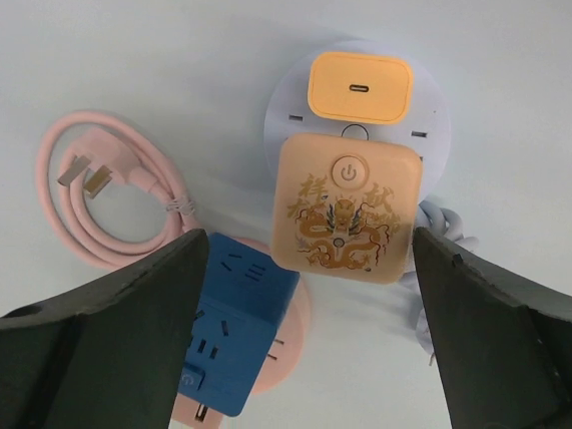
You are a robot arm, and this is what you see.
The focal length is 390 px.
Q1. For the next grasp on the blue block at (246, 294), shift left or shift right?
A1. left

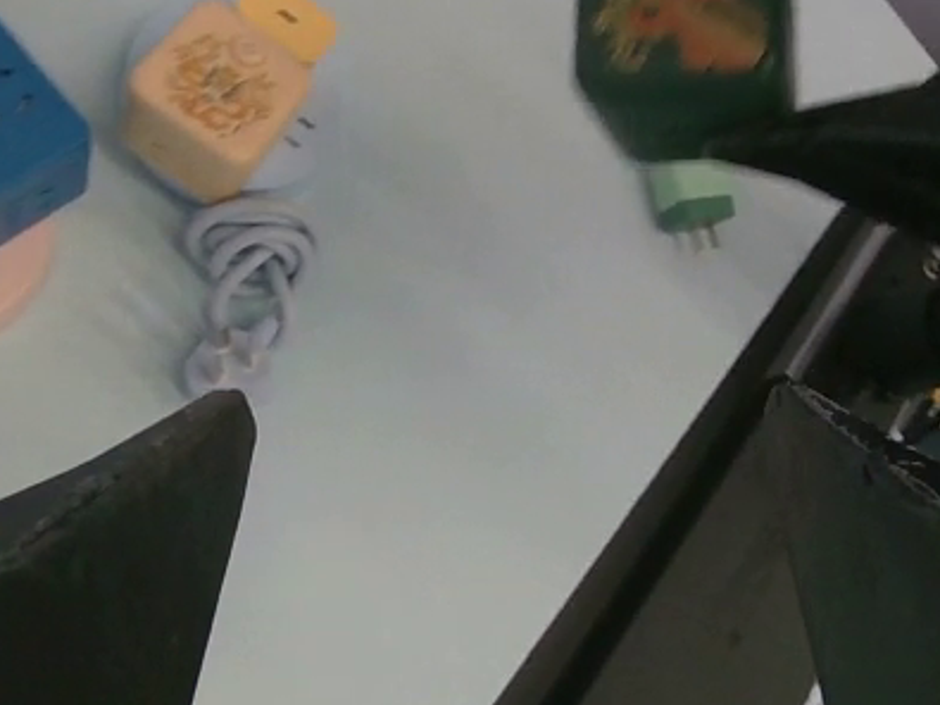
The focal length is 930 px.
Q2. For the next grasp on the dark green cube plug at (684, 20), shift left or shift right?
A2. right

